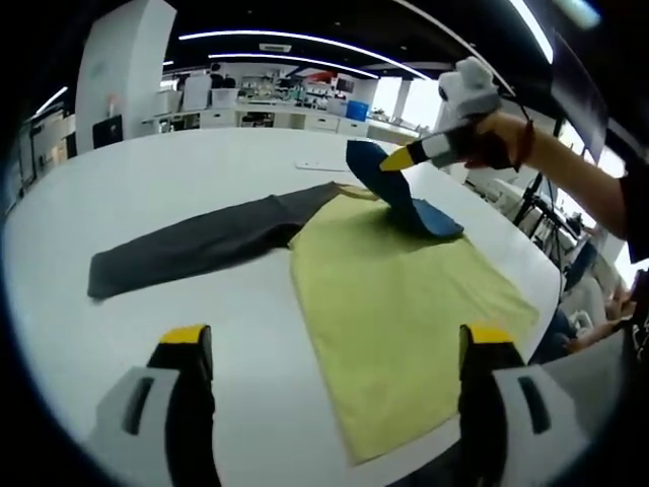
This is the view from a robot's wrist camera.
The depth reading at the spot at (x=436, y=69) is 3.78 metres.
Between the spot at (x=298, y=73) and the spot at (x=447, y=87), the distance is 7.06 metres.
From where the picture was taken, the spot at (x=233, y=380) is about 0.13 metres away.
